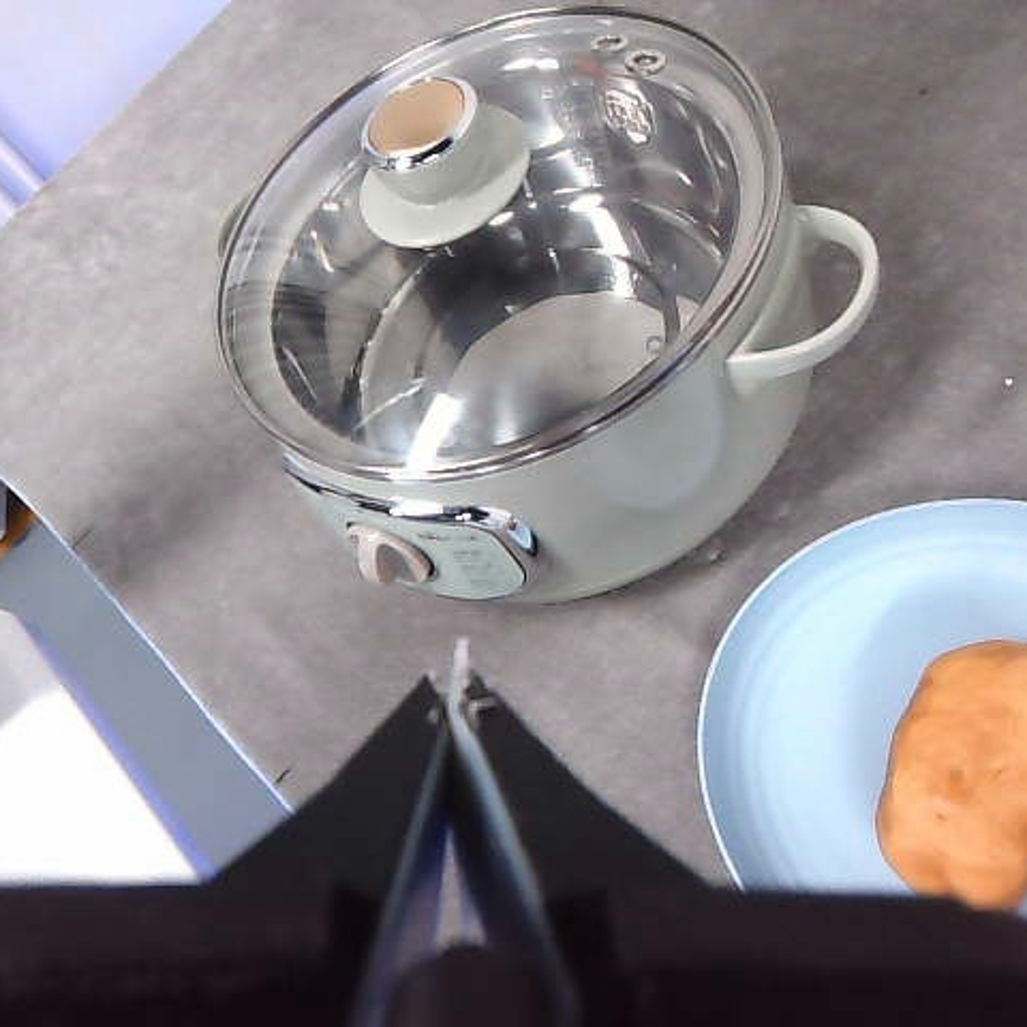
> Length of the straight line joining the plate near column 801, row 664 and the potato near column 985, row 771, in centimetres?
My estimate is 9.1 centimetres.
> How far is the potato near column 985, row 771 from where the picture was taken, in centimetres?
It's about 31.0 centimetres away.
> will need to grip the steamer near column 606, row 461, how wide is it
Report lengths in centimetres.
Close to 23.1 centimetres.
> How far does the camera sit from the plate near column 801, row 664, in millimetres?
Approximately 393 millimetres.
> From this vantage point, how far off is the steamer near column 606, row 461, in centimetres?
Estimated at 35.0 centimetres.
